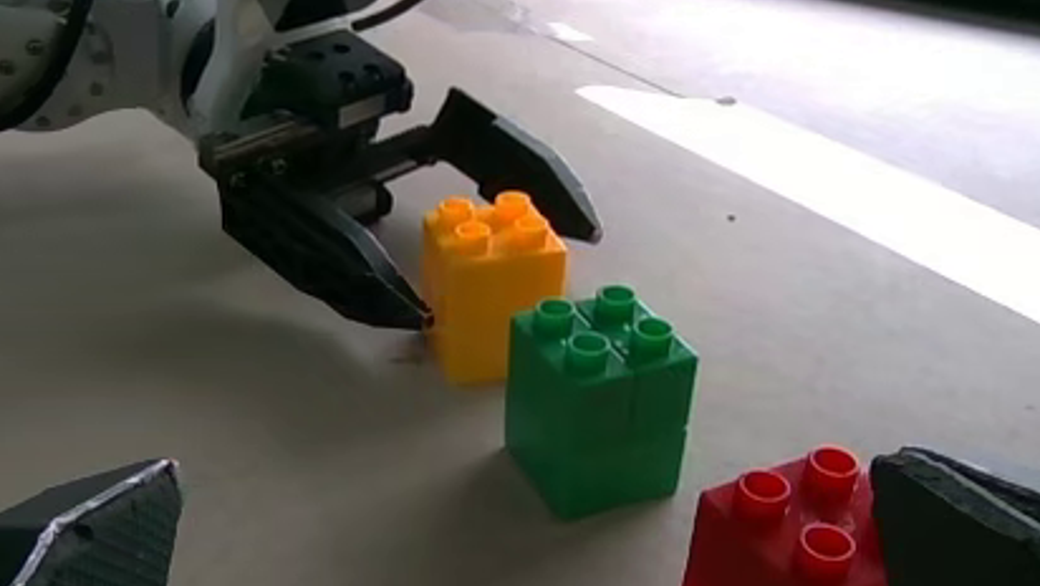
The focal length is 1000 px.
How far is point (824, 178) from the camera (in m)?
0.37
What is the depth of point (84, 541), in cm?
7.8
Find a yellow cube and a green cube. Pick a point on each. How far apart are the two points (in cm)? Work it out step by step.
Yellow cube: at (490, 261), depth ~ 25.2 cm
Green cube: at (602, 375), depth ~ 21.0 cm
Difference in the image plane ~ 3.6 cm
Depth difference = 25.2 - 21.0 = 4.2 cm
Distance = sqrt(difference in the image plane**2 + depth difference**2) = sqrt(3.6**2 + 4.2**2) = 5.5 cm
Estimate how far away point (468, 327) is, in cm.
25.7
